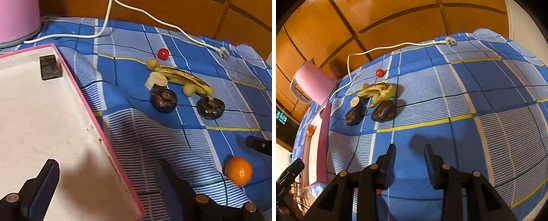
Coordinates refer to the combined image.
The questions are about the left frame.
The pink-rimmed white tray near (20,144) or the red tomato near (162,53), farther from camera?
red tomato
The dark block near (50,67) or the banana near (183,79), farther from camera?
banana
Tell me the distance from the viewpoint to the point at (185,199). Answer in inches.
3.1
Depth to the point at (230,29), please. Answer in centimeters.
56.9
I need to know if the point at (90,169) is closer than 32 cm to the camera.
Yes
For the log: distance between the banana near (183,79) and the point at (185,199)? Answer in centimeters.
27.4
